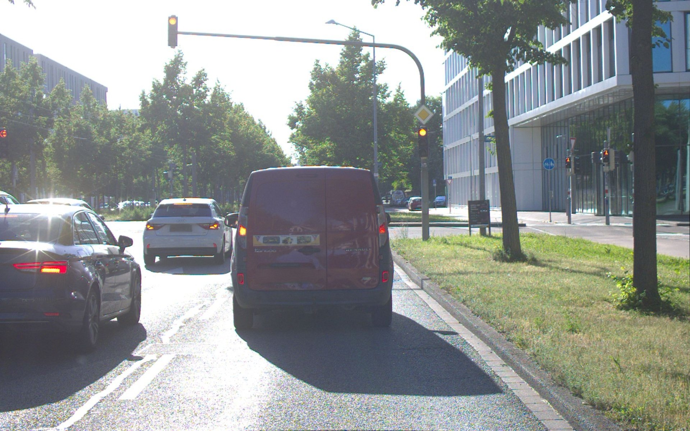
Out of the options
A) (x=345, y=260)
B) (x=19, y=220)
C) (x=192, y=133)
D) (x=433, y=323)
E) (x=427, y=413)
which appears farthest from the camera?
(x=192, y=133)

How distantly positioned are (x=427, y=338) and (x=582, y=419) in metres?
5.17

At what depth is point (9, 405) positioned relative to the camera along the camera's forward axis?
8.98 m

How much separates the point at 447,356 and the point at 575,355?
147 centimetres

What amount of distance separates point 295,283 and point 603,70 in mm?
54287

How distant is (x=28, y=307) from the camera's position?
1042 cm

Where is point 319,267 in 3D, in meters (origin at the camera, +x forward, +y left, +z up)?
(12.89, 0.24, -0.59)

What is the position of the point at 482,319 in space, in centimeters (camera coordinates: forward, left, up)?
(1385, -157, -121)

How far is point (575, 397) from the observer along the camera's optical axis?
28.0ft

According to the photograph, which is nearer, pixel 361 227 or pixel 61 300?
pixel 61 300

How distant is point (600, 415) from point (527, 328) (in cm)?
436

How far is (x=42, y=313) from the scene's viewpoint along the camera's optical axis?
34.6 ft

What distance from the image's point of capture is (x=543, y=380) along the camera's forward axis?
30.6 ft

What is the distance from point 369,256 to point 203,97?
6649cm

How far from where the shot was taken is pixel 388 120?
76.2 metres

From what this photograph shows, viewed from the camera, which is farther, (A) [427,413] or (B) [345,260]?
(B) [345,260]

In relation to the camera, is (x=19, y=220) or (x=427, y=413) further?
(x=19, y=220)

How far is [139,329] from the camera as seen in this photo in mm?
13859

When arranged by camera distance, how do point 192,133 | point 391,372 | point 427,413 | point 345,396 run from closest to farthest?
point 427,413, point 345,396, point 391,372, point 192,133

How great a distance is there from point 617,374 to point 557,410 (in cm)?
93

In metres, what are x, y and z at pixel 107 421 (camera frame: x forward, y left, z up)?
(8.27, 1.58, -1.41)

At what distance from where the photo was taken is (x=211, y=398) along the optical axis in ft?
30.0

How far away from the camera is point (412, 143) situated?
78639mm
